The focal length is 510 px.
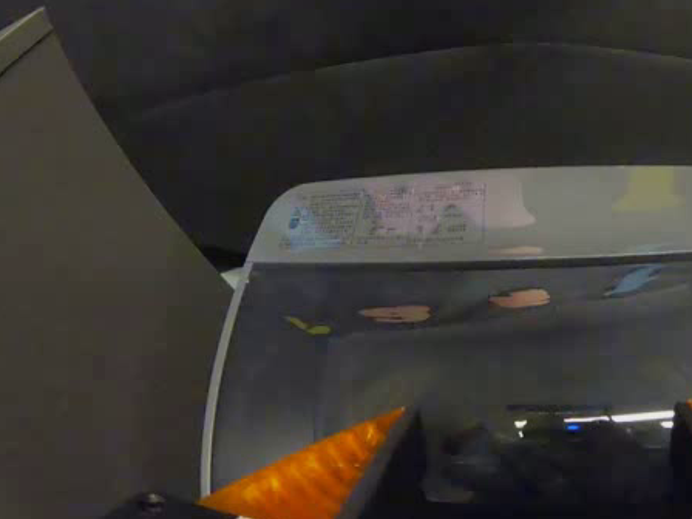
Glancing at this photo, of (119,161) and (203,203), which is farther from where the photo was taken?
(203,203)

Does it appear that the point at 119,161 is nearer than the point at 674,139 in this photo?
Yes

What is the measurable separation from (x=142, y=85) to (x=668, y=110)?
0.839m

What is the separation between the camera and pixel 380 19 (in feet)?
1.951

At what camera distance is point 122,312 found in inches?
10.42

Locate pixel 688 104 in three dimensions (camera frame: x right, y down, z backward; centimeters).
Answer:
(50.3, -27.5, -60.5)

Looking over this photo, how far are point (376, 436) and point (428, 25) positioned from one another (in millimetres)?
608

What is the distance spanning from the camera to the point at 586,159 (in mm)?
743

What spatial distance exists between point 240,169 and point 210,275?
1.842 feet

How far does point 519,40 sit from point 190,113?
1.715ft

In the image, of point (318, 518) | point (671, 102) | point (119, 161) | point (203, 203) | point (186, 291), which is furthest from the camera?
point (203, 203)

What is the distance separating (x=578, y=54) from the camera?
1.902ft

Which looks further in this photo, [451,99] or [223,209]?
[223,209]

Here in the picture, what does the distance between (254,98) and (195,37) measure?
14.5 cm

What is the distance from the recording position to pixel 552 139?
0.719 m

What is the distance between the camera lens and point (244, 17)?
618 mm

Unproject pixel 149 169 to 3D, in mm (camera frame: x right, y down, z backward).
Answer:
(-387, -174, -897)

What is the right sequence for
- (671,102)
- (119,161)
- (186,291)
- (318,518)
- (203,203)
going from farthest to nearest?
(203,203) > (671,102) > (186,291) > (119,161) > (318,518)

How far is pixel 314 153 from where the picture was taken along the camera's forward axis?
2.682ft

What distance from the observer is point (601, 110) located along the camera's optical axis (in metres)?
0.653

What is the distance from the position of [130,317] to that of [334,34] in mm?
525

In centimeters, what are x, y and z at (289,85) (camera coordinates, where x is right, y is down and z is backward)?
(-9.8, -28.0, -70.6)

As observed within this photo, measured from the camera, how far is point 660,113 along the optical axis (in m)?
0.632
